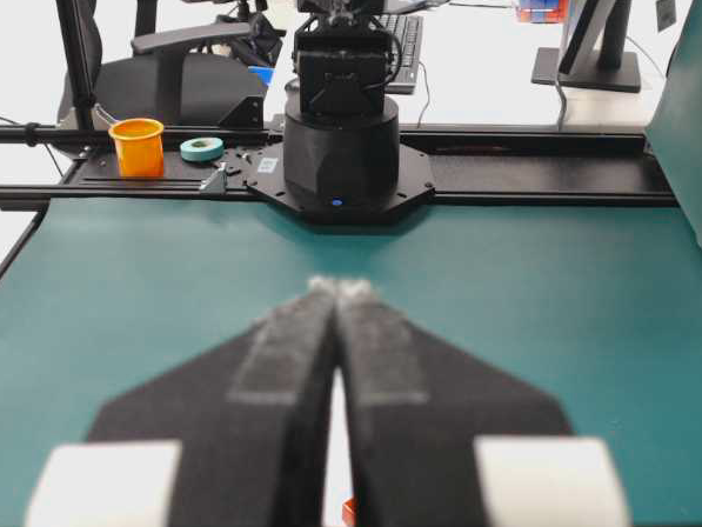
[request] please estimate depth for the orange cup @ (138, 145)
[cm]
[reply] 84.6 centimeters.
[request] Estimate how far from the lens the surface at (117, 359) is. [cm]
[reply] 59.0 centimeters.
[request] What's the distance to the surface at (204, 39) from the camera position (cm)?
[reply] 156.5 centimeters.
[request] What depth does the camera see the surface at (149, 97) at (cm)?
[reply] 166.4 centimeters.
